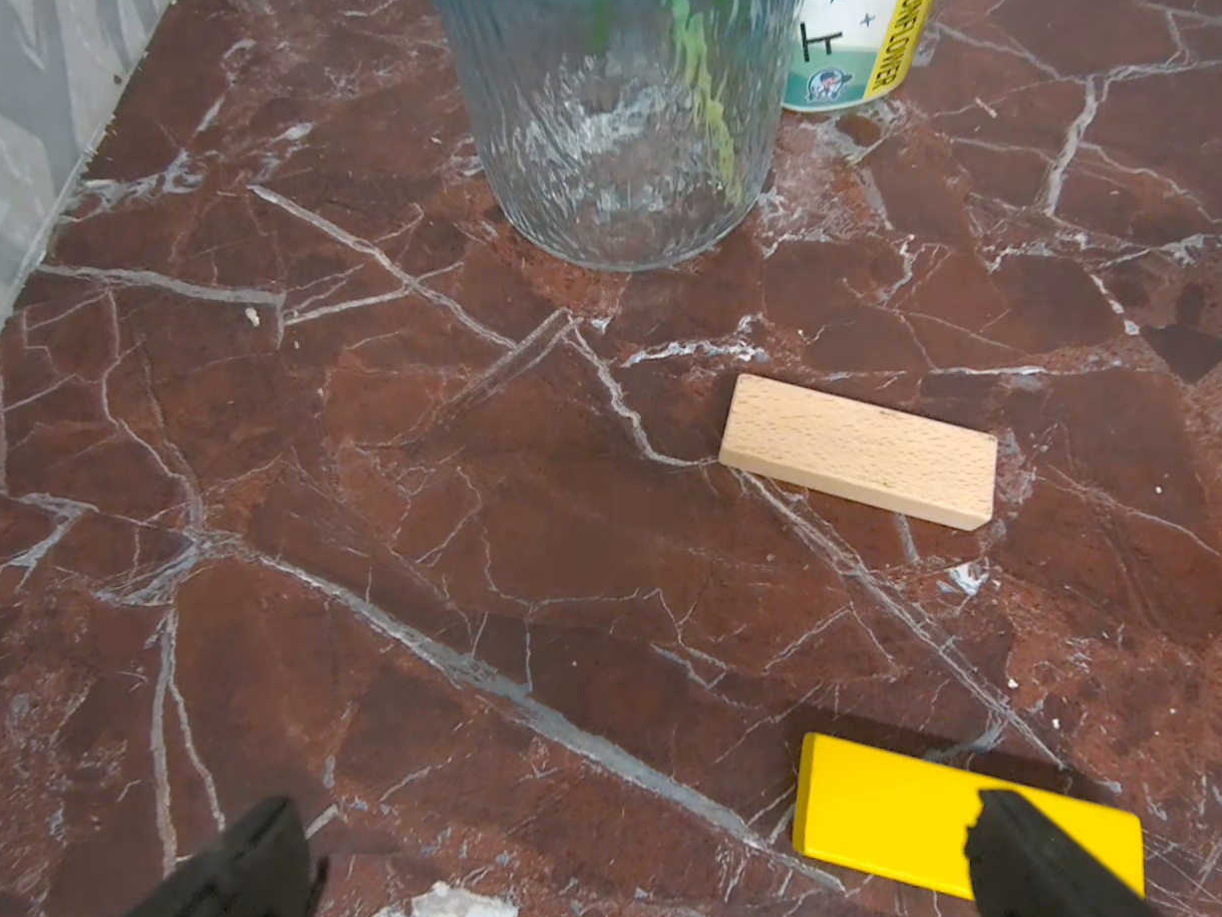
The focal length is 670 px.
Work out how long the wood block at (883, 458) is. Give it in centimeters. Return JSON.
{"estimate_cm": 9.0}
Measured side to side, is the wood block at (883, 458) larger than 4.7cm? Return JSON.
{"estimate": false}
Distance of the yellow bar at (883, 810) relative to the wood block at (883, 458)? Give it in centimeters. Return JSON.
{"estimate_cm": 10.1}
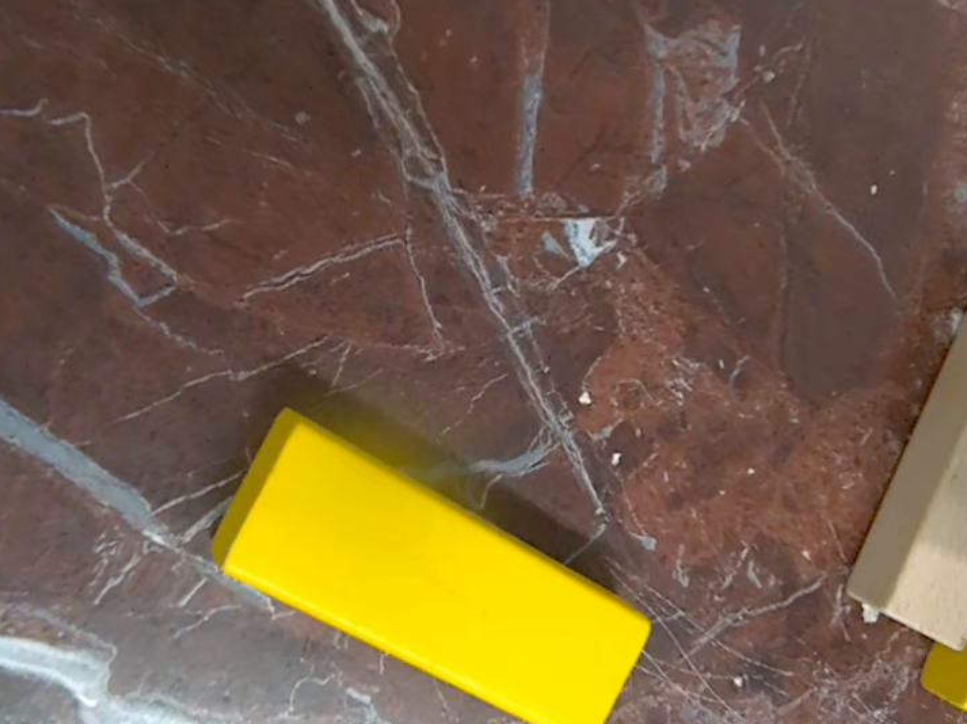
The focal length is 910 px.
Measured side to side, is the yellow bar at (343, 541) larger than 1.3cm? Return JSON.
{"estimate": true}
